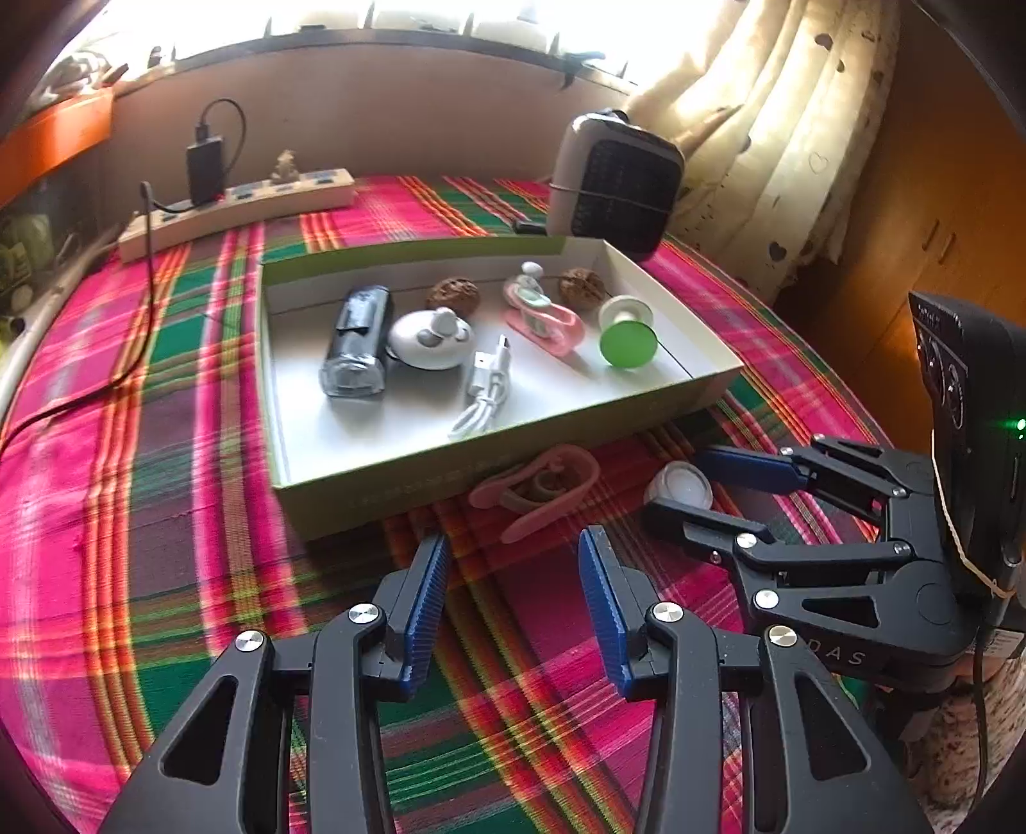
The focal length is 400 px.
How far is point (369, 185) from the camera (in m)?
0.376
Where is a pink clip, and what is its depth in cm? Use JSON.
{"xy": [543, 499], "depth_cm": 14.5}
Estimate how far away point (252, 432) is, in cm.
14.4
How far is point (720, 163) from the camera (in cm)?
50.3
